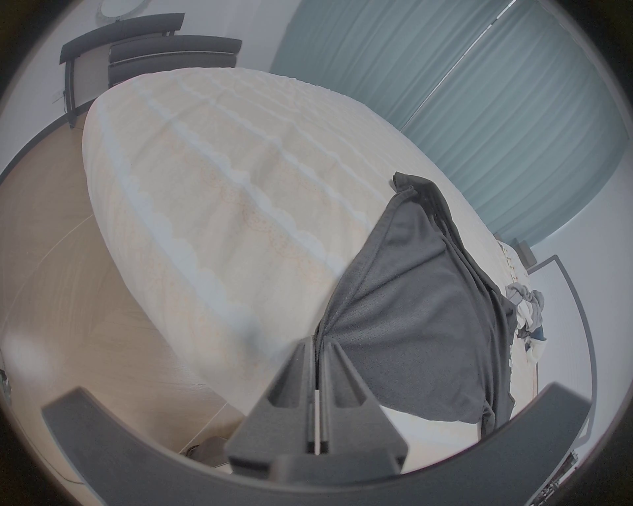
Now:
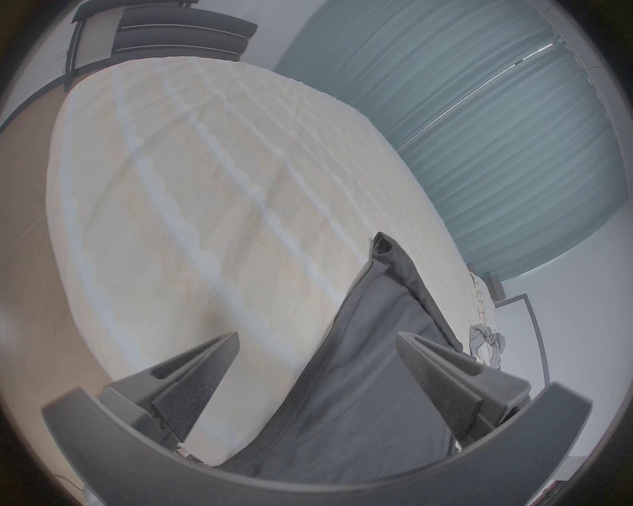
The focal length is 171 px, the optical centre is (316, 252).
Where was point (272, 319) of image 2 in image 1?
[297, 218]
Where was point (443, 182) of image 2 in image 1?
[451, 154]
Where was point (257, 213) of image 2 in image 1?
[276, 151]
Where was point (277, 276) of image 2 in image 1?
[298, 190]
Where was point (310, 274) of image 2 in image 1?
[329, 194]
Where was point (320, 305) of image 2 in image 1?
[343, 217]
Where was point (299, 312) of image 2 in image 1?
[322, 218]
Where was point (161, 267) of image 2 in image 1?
[198, 177]
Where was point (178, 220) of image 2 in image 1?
[212, 152]
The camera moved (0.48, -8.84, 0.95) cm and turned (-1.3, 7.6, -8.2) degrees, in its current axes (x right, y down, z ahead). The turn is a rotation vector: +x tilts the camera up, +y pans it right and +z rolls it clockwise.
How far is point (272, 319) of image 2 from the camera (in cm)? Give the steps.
Same point in image 1: (297, 218)
Lens distortion: small
With the camera's turn undone = (297, 218) rotated by (1.3, -7.6, 8.2) degrees = (279, 209)
Disparity in y = 209 - 319 = -110 px
Pixels from centre = 209 - 252 = -43 px
Depth = (focal length * move down - pixels from centre * move ahead) / disparity = (171 * (-8.84) - (-43) * 0.95) / (-110) = (-1511.64 - (-40.85)) / (-110) = -1470.79 / (-110) = 13.4 cm
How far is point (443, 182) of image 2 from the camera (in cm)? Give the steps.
Same point in image 1: (451, 154)
Lens distortion: too large to triangulate
Depth ≈ 118.6 cm
